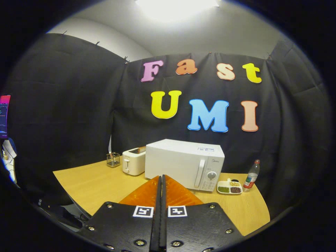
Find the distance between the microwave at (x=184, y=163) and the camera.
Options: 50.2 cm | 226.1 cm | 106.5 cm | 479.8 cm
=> 50.2 cm
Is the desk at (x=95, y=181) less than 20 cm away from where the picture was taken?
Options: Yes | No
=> No
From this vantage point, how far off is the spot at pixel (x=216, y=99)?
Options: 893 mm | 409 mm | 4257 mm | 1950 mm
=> 893 mm
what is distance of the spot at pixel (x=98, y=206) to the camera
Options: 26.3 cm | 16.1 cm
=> 26.3 cm
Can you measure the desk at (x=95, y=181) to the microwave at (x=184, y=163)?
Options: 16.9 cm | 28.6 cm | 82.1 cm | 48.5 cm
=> 48.5 cm
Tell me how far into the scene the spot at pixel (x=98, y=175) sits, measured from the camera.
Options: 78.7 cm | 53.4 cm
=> 53.4 cm
